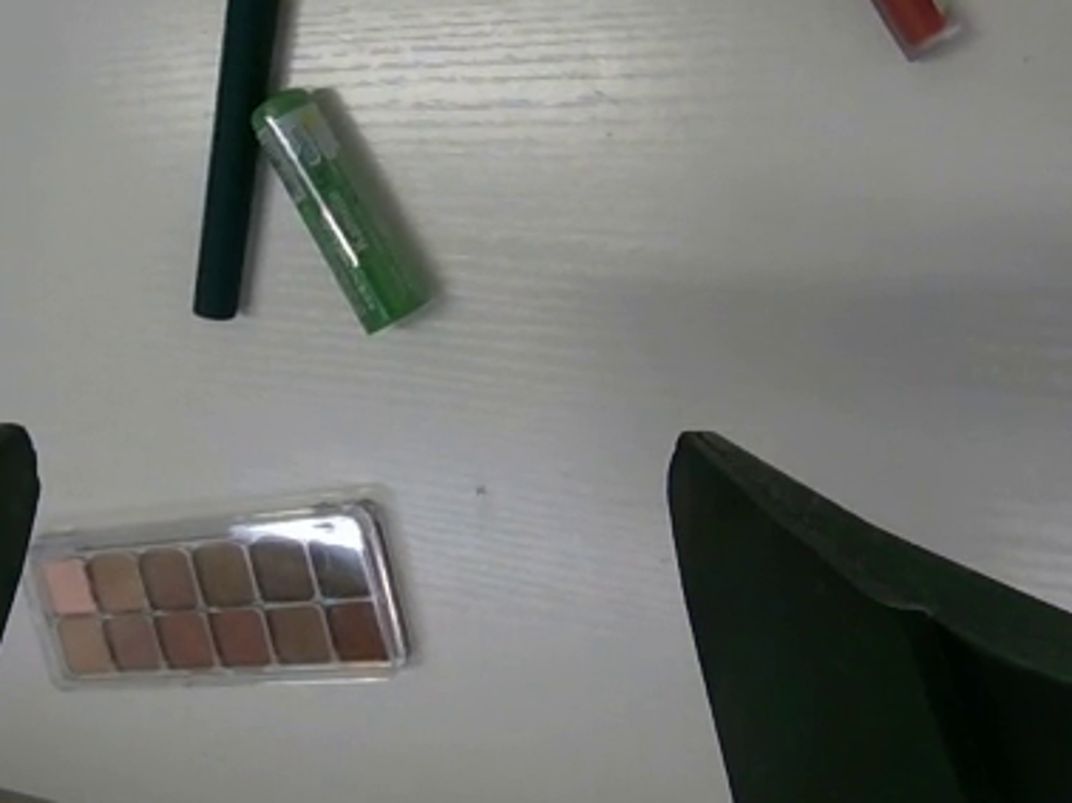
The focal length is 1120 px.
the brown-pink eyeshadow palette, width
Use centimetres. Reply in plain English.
Around 5.1 centimetres, I'd say.
